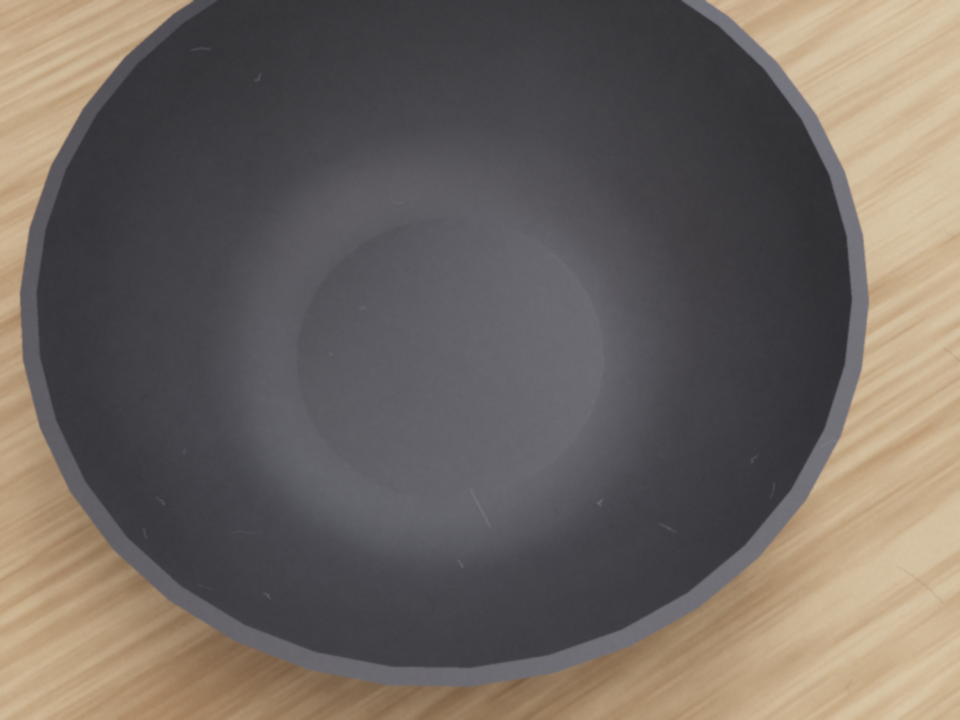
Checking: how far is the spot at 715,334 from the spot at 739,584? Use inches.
1.9
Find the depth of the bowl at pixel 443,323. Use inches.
12.6
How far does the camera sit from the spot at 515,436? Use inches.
12.2
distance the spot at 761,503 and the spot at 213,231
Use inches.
4.9
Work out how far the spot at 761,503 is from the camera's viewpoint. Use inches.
10.6
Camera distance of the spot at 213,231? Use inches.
12.5
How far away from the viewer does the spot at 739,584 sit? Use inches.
11.9
